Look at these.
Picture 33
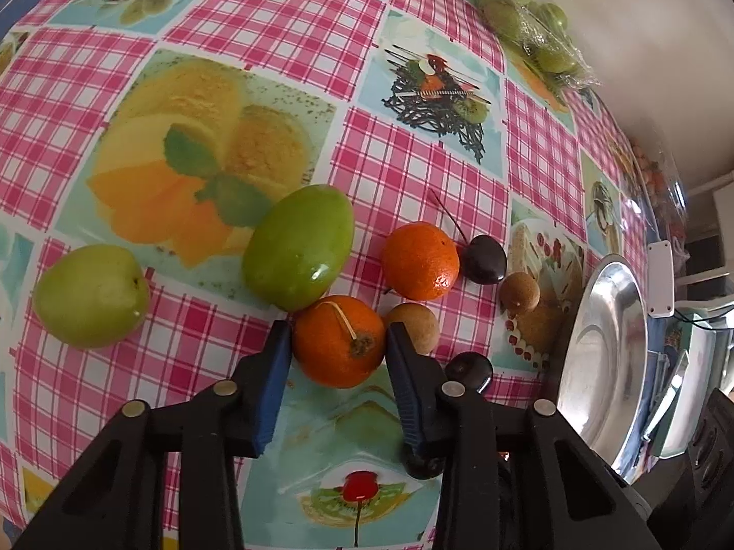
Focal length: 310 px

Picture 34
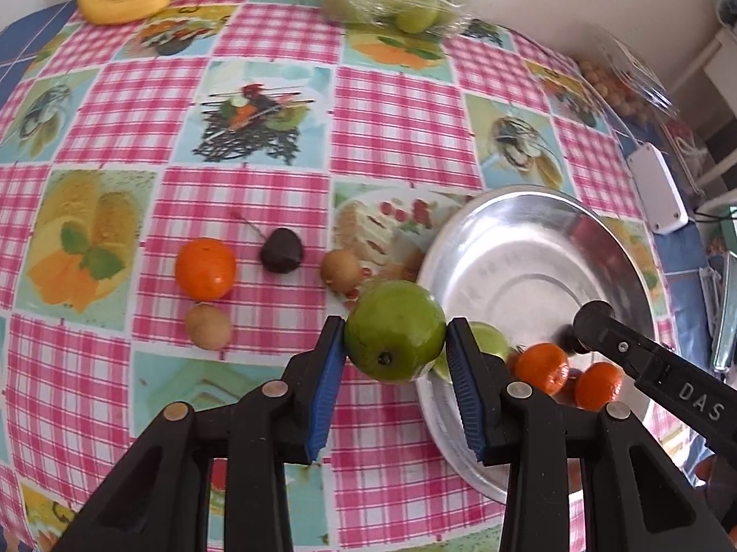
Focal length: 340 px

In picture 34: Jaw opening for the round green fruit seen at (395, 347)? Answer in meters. The round green fruit seen at (395, 347) has a width of 0.034 metres.
